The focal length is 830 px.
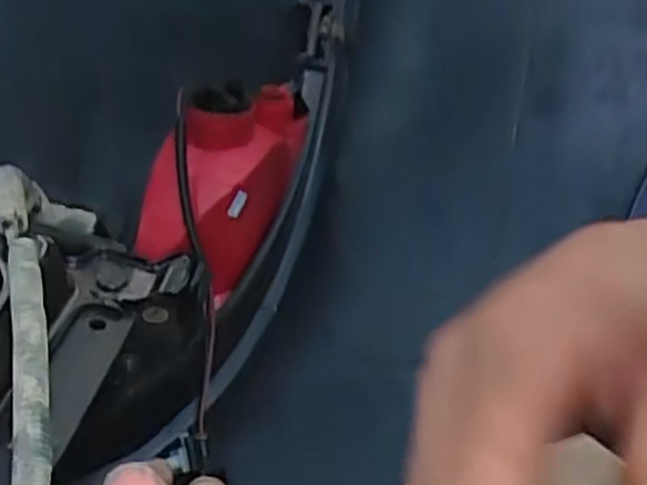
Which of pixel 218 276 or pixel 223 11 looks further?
pixel 218 276

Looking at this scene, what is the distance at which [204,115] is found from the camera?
1.389 ft

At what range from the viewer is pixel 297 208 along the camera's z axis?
19.34 inches

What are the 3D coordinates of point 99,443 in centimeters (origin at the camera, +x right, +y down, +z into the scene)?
(-11.1, 10.0, 41.7)

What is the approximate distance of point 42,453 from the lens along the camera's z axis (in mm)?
294

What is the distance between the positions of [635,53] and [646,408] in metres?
0.347

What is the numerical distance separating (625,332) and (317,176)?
0.313 m

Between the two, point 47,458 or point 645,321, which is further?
point 47,458

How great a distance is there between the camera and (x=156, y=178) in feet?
1.482

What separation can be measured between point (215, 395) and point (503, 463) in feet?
0.964

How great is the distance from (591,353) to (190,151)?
28.1 centimetres

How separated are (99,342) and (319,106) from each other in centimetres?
19.1

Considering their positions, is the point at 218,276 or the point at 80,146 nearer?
the point at 218,276

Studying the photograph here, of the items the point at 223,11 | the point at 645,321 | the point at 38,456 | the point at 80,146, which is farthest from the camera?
the point at 80,146

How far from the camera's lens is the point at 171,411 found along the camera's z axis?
439mm

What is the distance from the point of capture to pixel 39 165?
1.984ft

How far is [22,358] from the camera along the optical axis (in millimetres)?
315

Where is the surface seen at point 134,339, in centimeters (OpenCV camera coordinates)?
(-9.4, 4.8, 41.7)

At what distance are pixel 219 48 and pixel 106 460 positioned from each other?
0.225 meters

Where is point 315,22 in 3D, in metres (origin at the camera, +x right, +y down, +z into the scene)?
(-0.005, -0.120, 0.454)

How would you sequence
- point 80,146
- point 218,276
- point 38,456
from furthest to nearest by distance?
point 80,146
point 218,276
point 38,456

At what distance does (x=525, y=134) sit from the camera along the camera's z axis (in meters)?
0.487

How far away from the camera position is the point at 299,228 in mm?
495
